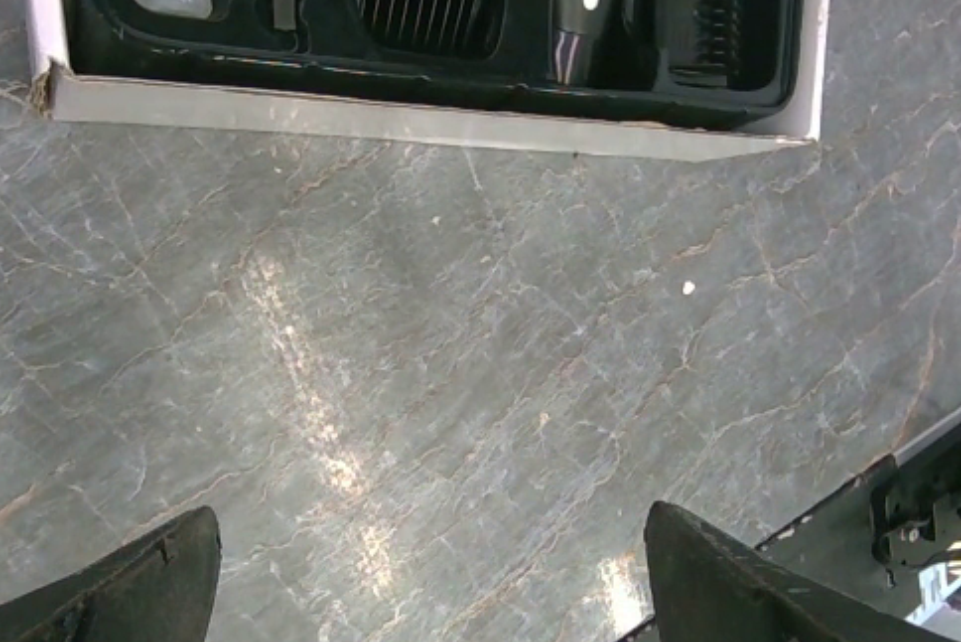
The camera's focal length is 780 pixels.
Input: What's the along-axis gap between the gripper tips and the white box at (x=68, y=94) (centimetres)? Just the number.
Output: 11.4
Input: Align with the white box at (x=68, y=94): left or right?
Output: left
